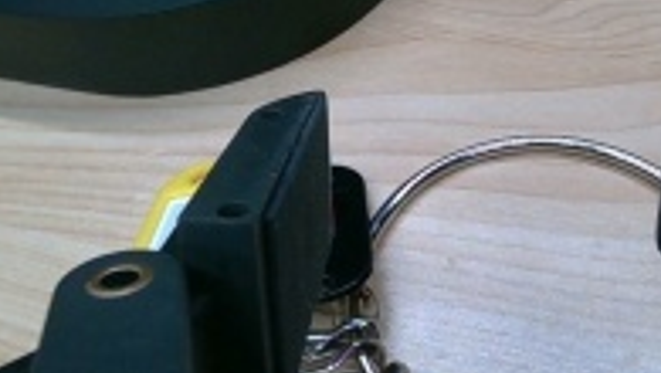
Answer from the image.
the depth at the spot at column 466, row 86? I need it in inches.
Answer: 7.8
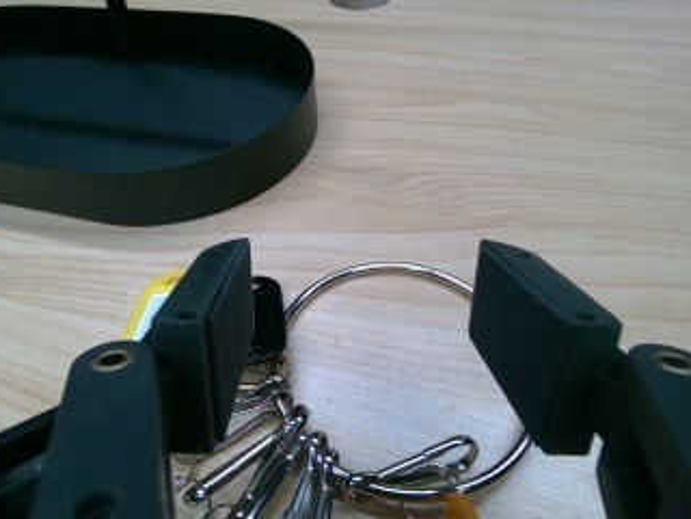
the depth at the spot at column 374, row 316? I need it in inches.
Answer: 6.7
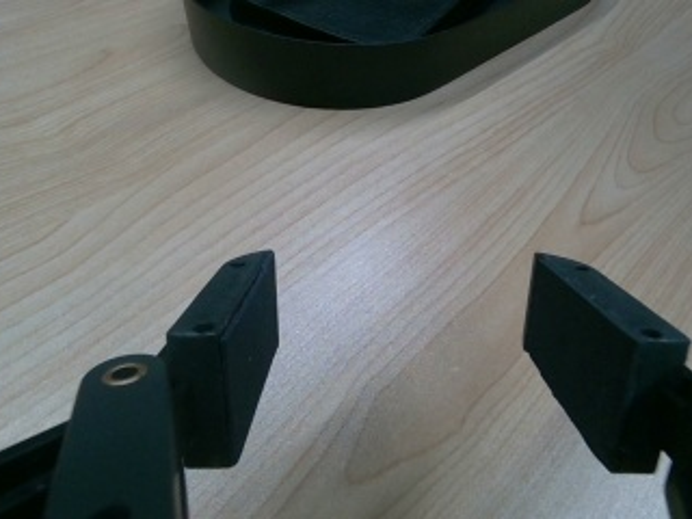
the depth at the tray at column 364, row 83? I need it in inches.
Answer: 8.1
